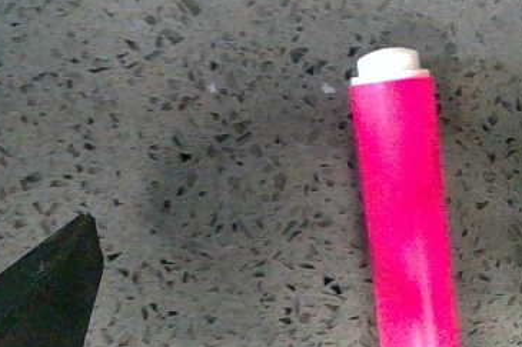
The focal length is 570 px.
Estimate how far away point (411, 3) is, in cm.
11.1
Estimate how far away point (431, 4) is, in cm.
11.1
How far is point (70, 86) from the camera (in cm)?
11.0
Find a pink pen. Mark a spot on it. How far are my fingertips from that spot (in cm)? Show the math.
Where the fingertips would meet: at (323, 234), depth ≈ 10.0 cm
Pink pen: at (395, 114), depth ≈ 9.8 cm
Forward = object depth - fingertip depth = 9.8 - 10.0 = -0.2 cm
Right of the fingertips ≈ 1.2 cm
Down from the fingertips ≈ -2.1 cm
Distance = √(forward² + right² + down²) = √((-0.2)² + 1.2² + (-2.1)²) = 2.4 cm
